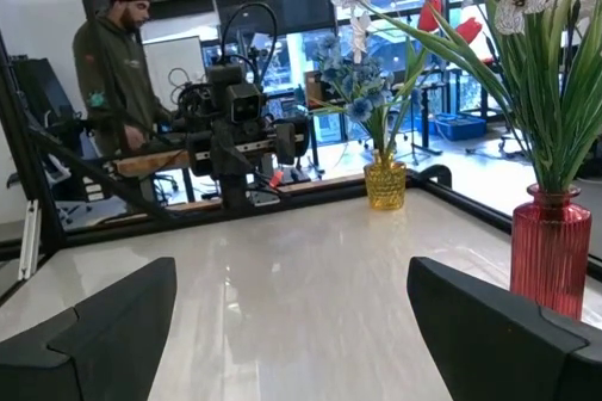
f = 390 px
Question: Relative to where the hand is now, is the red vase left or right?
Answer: For alignment with the red vase, the direction of travel is right.

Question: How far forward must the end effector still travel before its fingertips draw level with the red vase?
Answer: The gripper's remaining advance to be level with the red vase is 180 millimeters.

